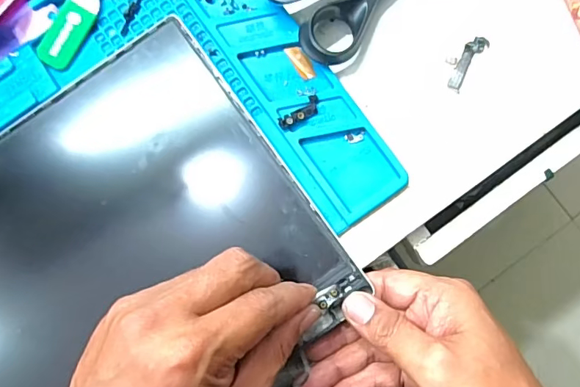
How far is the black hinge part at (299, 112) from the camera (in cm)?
30.7
